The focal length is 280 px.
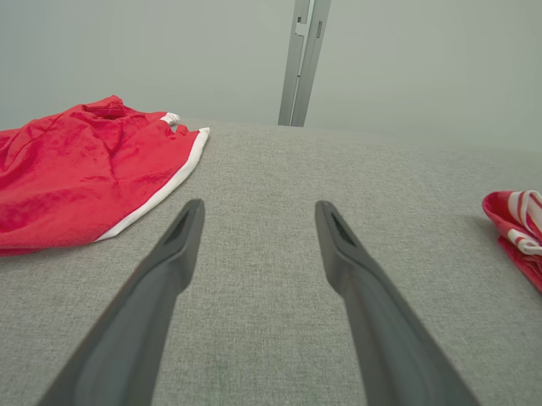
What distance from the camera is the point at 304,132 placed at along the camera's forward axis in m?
0.428

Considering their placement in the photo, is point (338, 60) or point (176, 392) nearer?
point (176, 392)

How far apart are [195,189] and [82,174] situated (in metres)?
0.112

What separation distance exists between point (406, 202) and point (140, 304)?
0.292 metres

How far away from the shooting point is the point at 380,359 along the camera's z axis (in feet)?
0.198

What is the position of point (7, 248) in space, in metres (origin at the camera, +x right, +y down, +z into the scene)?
(-0.186, 0.033, 0.176)

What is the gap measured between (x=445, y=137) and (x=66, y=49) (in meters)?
1.035

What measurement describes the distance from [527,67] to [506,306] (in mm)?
790

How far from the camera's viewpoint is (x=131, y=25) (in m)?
0.588

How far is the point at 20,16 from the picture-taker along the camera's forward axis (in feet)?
1.827

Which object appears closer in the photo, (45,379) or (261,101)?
(45,379)

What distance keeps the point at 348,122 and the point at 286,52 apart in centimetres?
25.5

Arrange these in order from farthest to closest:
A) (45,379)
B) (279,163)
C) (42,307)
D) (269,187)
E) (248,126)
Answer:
(248,126)
(279,163)
(269,187)
(42,307)
(45,379)

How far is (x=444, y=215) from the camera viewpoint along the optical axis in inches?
11.31

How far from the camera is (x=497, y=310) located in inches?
8.34

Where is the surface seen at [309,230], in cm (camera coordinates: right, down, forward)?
(3.4, 2.4, 24.8)

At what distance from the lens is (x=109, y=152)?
28.2 cm

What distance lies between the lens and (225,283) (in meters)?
0.197

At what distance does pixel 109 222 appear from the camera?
0.684ft

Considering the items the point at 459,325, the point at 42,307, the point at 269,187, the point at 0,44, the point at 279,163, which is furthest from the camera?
the point at 0,44

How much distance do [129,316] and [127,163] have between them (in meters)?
0.260

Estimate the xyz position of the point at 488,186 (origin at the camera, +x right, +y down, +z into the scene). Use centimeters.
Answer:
(26.7, -2.0, 34.8)

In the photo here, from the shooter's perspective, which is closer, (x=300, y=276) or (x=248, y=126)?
(x=300, y=276)
